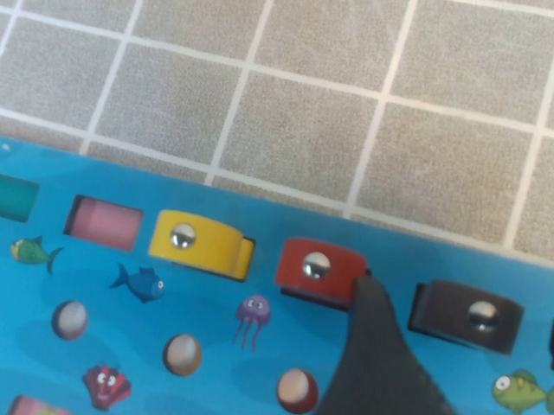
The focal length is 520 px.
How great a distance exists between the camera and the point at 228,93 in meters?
0.18

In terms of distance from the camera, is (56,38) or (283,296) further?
(56,38)

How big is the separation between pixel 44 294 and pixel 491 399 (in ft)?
0.45

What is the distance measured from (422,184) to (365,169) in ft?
0.06

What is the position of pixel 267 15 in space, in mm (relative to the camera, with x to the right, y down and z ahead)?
(-1, -70, 186)

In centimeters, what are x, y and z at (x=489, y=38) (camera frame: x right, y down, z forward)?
(7.1, -5.7, 17.1)

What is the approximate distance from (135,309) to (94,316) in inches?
0.54

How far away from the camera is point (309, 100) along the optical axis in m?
0.18

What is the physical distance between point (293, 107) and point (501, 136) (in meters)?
0.07

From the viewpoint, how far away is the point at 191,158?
0.18 metres

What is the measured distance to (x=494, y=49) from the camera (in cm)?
17.0

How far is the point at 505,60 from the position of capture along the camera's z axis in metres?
0.17

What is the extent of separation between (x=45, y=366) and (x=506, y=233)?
0.15m

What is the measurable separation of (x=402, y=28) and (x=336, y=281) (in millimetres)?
96

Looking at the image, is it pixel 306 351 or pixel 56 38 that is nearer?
pixel 306 351

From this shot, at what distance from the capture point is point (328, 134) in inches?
6.80

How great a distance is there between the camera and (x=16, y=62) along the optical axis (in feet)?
0.65

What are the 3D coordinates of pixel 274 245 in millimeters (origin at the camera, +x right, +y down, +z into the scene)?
(1, 10, 162)

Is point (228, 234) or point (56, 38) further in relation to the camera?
point (56, 38)

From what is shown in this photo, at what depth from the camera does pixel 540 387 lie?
14.2cm

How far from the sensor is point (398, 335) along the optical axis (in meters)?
0.09
